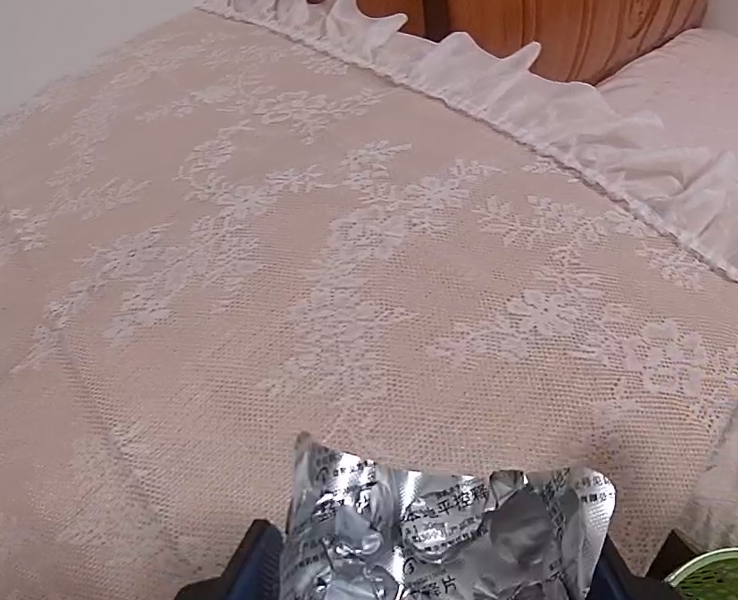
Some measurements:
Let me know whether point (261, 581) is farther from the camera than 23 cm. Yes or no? no
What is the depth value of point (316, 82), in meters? roughly 0.396 m
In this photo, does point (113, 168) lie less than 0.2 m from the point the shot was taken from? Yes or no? no
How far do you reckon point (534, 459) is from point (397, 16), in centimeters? roughly 40.8 cm
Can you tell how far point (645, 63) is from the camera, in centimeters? roughly 108.0 cm
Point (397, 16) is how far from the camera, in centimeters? roughly 45.5 cm
